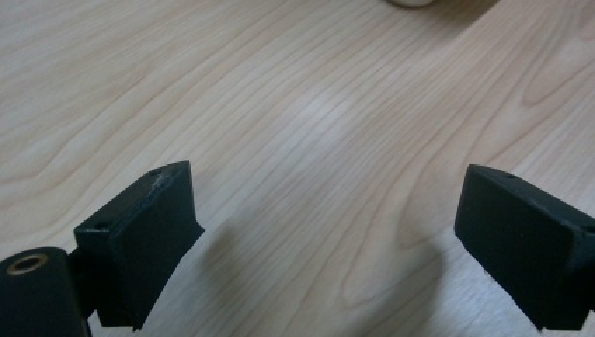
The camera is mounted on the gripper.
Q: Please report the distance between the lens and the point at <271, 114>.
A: The depth is 13.2 centimetres.
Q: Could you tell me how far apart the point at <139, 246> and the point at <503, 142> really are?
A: Close to 13.4 centimetres.
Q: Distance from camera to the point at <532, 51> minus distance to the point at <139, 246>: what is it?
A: 8.3 centimetres, approximately.
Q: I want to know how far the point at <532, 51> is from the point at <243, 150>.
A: About 14.7 centimetres apart.
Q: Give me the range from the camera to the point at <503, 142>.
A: The camera is 12.4 centimetres from the point at <503, 142>.
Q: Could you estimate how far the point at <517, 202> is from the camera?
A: 6.6 centimetres, roughly.
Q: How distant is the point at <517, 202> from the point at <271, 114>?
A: About 9.4 centimetres apart.
